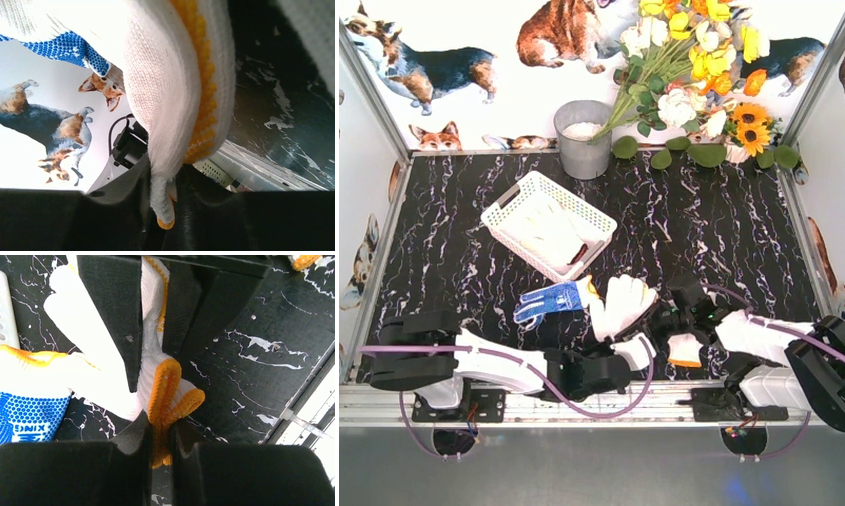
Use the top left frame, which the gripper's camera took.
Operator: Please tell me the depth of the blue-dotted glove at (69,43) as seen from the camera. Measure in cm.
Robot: 18.5 cm
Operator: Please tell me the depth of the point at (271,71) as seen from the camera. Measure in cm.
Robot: 6.7 cm
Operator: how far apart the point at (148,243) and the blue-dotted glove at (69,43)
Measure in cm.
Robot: 19.5 cm
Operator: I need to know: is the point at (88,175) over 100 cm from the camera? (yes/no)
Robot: no
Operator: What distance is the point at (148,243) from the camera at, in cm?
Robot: 18.5 cm
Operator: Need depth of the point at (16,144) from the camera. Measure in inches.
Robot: 26.7 in
